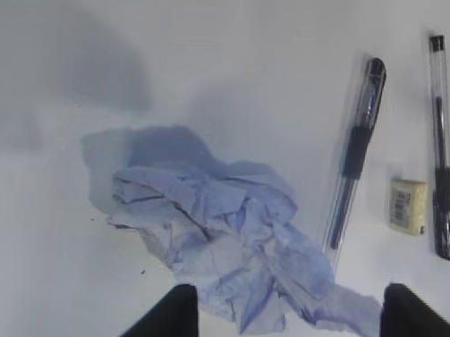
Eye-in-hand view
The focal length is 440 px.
**Question:** 40 mm wide hole, the eraser pass or not
Answer yes or no.
**Answer:** yes

**Question:** Figure out the length of the eraser. (Unit: mm) Digits only.
**Answer:** 33

**Question:** Which sits closer to the camera, the crumpled waste paper or the eraser, in this frame?
**Answer:** crumpled waste paper

